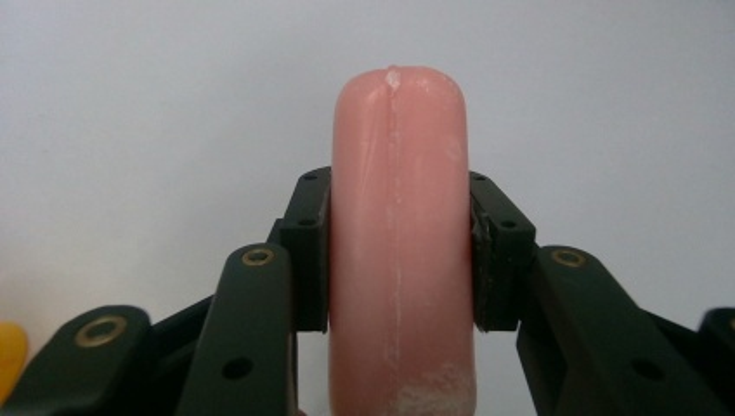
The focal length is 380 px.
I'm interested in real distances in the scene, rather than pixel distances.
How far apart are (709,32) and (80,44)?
37.0 cm

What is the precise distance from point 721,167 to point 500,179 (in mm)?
119

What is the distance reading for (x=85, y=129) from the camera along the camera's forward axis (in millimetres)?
204

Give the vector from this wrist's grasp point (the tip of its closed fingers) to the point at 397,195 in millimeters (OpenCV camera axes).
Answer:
(1, 2, -40)

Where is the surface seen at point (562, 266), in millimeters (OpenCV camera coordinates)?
(37, 11, 71)

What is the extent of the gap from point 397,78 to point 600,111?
186 mm

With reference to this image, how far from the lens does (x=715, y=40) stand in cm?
21.9

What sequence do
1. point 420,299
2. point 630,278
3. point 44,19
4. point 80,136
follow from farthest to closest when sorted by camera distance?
point 44,19
point 80,136
point 630,278
point 420,299

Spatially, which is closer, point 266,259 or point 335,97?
point 266,259

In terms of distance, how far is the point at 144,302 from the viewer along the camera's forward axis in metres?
0.178

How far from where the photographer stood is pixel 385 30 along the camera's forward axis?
220 millimetres

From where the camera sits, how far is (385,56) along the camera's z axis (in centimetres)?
21.5

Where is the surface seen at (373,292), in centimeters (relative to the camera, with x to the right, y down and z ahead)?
(0.1, 1.5, 6.7)

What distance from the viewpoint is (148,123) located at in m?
0.205

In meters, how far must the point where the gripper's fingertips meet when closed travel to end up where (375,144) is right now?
0.040

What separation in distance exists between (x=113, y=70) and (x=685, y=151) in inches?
12.60

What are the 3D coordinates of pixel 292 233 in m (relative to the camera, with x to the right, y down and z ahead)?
(-0.015, 0.005, 0.074)

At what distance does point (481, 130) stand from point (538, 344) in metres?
0.150

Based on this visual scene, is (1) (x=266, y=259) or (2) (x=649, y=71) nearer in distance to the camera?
(1) (x=266, y=259)

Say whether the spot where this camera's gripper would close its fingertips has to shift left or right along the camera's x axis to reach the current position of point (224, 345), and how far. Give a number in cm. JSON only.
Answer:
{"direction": "left", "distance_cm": 2.5}

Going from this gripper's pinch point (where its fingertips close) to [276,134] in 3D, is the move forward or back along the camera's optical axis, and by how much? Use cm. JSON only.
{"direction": "forward", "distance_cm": 9.5}

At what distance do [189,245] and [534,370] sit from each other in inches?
6.55

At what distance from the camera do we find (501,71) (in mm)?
212

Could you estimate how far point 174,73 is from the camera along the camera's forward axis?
0.700 ft

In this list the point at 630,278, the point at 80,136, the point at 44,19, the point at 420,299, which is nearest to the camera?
the point at 420,299

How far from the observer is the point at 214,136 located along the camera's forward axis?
0.203 metres
